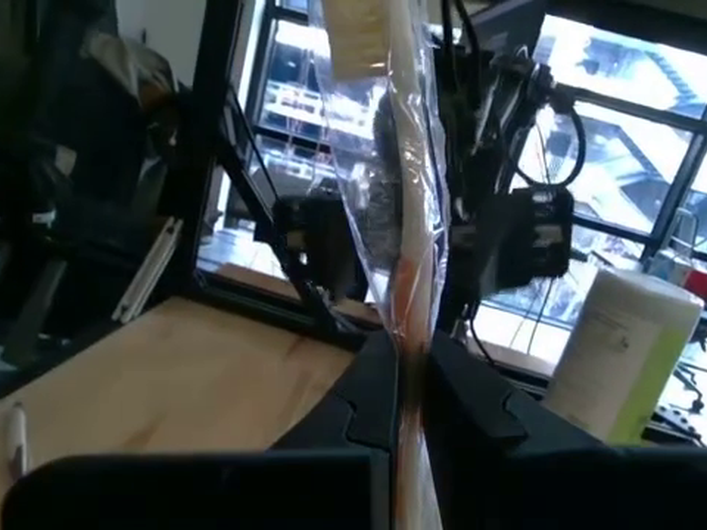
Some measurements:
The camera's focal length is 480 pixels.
Operator: Ranking the spot at x=368, y=420 and the spot at x=307, y=304 by distance from the camera, which comes out farther?
Robot: spot at x=307, y=304
Operator: I wonder if the spot at x=78, y=256 is further away from the camera than the spot at x=143, y=432.
Robot: Yes
Operator: What is the distance between the spot at x=645, y=220 and the spot at x=307, y=304, measured point to point? Measure in meters. Leave out the unit.
Robot: 3.406
Operator: What's the depth of the spot at x=233, y=449 in this frame? Measure in meters. Leave out the unit.
Robot: 0.419
Operator: Which is more close to camera, the spot at x=152, y=296 or the spot at x=645, y=220?
Robot: spot at x=152, y=296
Operator: What distance separates the spot at x=368, y=420 from the spot at x=233, y=449? Measure in meters. Leave out the unit.
Robot: 0.395
